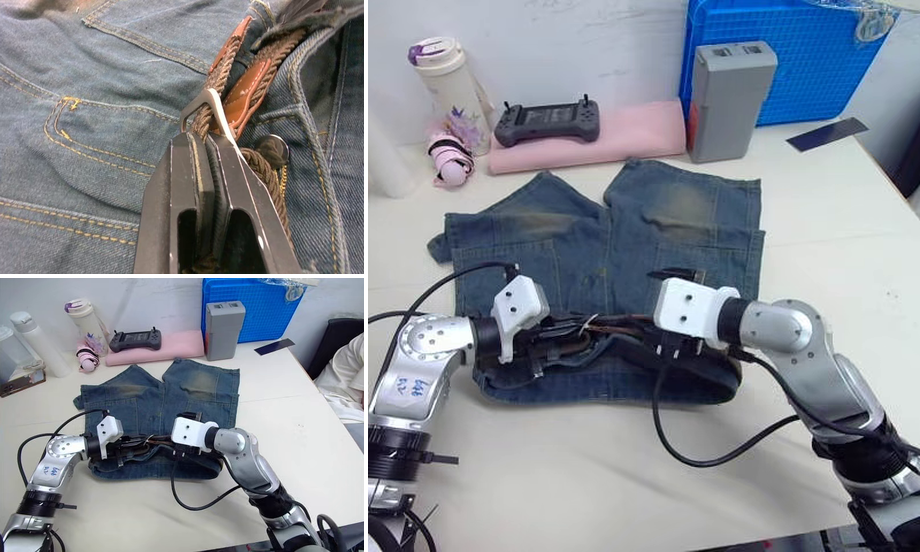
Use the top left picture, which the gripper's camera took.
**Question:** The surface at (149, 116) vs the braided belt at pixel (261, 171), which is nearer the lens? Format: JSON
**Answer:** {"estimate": "braided belt at pixel (261, 171)"}

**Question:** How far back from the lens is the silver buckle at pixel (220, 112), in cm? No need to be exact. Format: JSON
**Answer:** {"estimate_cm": 9}

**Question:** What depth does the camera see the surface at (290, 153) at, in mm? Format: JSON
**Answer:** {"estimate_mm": 98}

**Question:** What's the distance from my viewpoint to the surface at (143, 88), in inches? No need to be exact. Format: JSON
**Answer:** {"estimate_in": 6}

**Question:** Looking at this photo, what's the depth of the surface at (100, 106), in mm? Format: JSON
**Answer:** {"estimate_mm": 157}

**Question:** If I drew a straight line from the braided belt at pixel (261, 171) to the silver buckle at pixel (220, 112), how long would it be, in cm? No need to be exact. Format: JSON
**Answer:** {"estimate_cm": 3}

